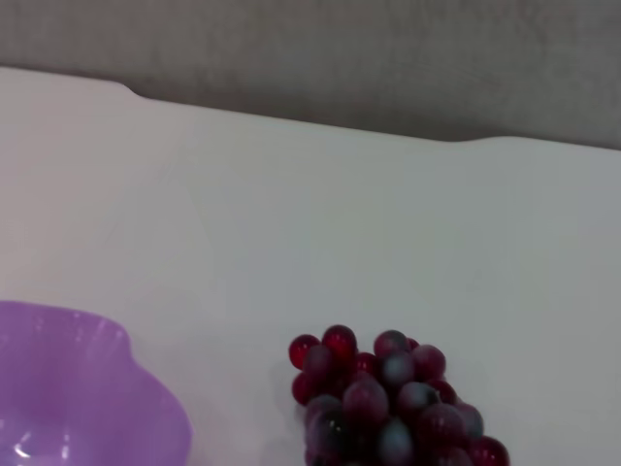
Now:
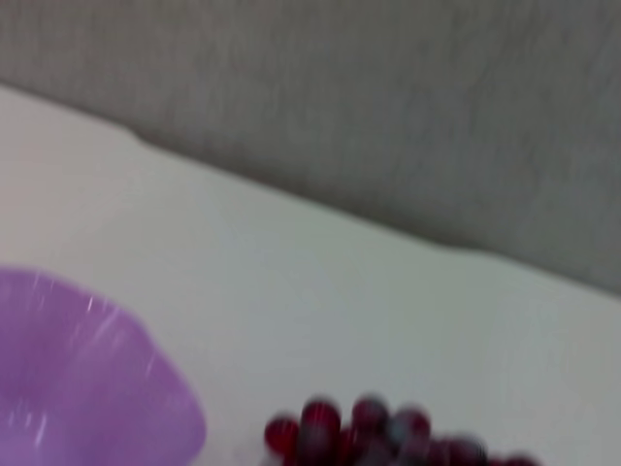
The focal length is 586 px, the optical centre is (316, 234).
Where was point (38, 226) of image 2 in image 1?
[50, 222]
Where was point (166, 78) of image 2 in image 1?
[142, 24]
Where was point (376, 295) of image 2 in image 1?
[382, 219]
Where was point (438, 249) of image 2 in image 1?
[448, 147]
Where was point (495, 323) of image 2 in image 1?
[507, 222]
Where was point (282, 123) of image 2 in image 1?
[265, 47]
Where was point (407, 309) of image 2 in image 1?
[413, 227]
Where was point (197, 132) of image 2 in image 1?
[188, 73]
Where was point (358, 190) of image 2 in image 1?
[358, 100]
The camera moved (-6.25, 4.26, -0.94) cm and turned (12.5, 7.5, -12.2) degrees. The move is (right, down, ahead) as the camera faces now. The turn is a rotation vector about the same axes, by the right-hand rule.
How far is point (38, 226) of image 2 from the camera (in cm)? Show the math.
Same point in image 1: (50, 222)
Lens distortion: small
Corrected for the turn = (50, 222) rotated by (-12.5, -7.5, 12.2) degrees = (-56, 284)
Parallax in x = -56 - 38 = -94 px
Pixels from centre = -56 - 316 = -372 px
Depth = (focal length × move right - pixels from centre × move ahead) / parallax = (586 × (-6.25) - (-372) × (-0.94)) / (-94) = (-3662.5 - 349.68) / (-94) = -4012.18 / (-94) = 42.7 cm
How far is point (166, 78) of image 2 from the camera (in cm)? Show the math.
Same point in image 1: (142, 24)
Lens distortion: small
Corrected for the turn = (142, 24) rotated by (-12.5, -7.5, 12.2) degrees = (103, 114)
Parallax in x = 103 - 166 = -63 px
Pixels from centre = 103 - 316 = -213 px
Depth = (focal length × move right - pixels from centre × move ahead) / parallax = (586 × (-6.25) - (-213) × (-0.94)) / (-63) = (-3662.5 - 200.22) / (-63) = -3862.72 / (-63) = 61.3 cm
